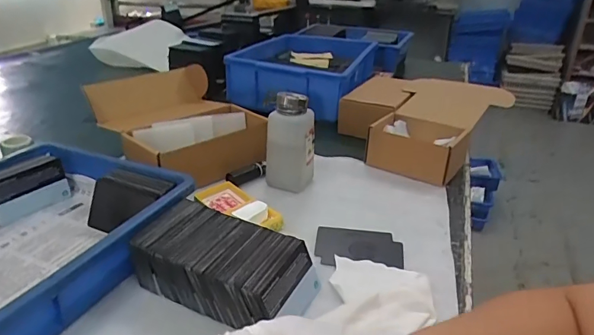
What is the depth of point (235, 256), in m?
0.39
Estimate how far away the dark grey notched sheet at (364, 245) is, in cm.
48.8
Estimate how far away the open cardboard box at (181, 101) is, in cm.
64.7
